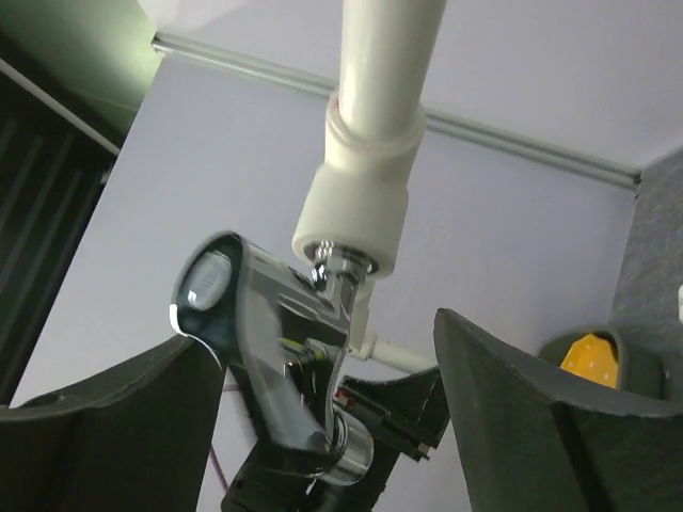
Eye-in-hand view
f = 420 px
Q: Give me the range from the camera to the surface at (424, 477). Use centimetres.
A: 69 centimeters
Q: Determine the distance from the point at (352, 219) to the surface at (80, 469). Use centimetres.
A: 10 centimeters
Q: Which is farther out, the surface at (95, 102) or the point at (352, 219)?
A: The surface at (95, 102)
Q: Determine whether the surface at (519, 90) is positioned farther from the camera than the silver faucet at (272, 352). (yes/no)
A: Yes
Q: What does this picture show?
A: A close view of a shiny metal fixture on white piping, with two dark gripper fingers in the foreground and pale panels behind.
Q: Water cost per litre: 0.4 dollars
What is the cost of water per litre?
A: 0.4 dollars
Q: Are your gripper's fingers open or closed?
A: Open
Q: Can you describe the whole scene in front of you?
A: A white pipe comes down from the top of the view to a white fitting, with a shiny chrome fixture attached below it. Two dark gripper fingers reach in from the bottom, on either side of the view. Behind them are plain pale panels, a dark ridged area on the left and a dark container with something yellow in it on the right.
